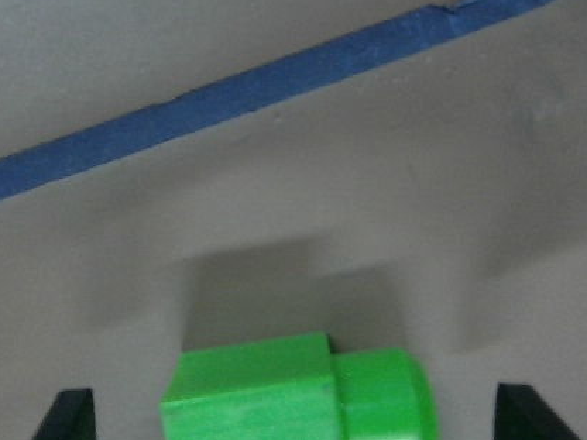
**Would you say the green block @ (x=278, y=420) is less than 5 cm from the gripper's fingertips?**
Yes.

